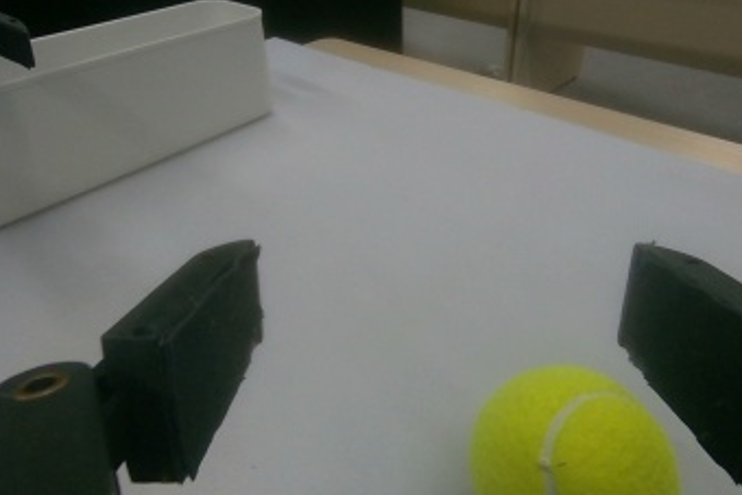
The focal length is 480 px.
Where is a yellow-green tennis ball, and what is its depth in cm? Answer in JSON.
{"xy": [568, 439], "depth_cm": 14.0}
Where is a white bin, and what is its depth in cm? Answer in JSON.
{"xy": [145, 81], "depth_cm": 36.8}
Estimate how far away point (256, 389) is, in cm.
23.5
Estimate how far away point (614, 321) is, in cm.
26.2
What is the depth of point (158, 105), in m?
0.383
